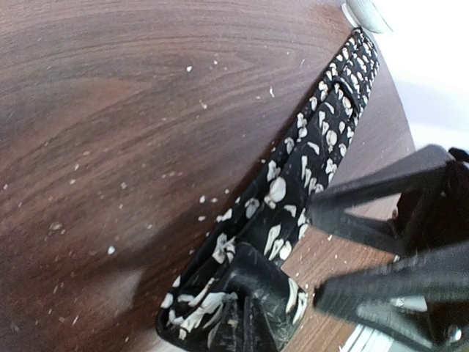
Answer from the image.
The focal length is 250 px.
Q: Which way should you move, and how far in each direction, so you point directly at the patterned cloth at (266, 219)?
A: It needs 0.5 inches right and 0.4 inches up.
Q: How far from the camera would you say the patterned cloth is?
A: Estimated at 5.5 inches.
